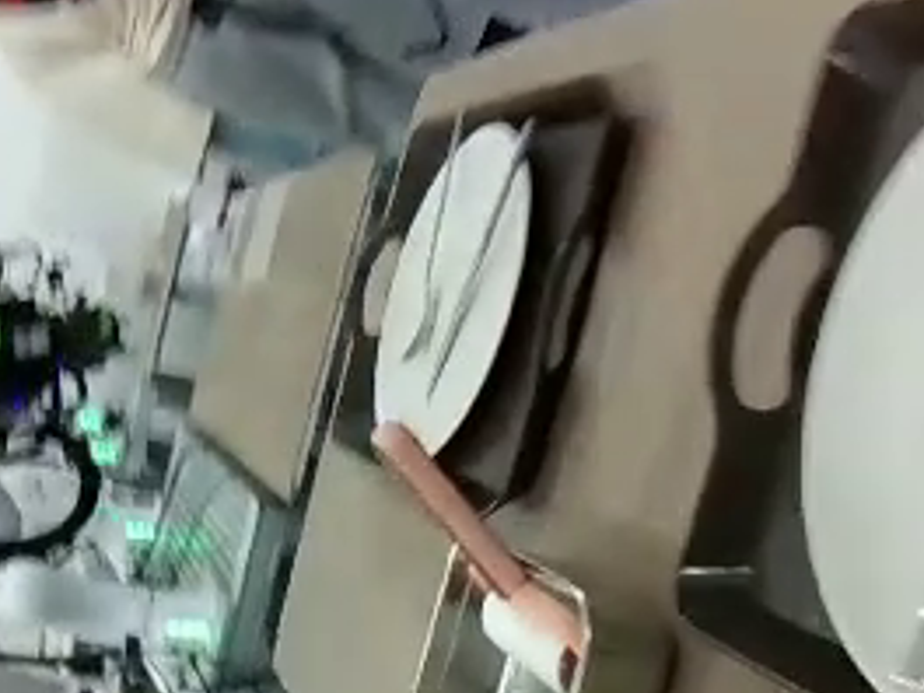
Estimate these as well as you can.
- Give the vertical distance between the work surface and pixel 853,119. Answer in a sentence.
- Measured up from the work surface, pixel 853,119 is at 1.6 centimeters.
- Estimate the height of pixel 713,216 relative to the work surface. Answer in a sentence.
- Pixel 713,216 is 0.0 centimeters above the work surface.
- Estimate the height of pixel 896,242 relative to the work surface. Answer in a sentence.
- Measured up from the work surface, pixel 896,242 is at 2.2 centimeters.
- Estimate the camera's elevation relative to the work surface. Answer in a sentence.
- The lens's height over the work surface is 33.6 centimeters.
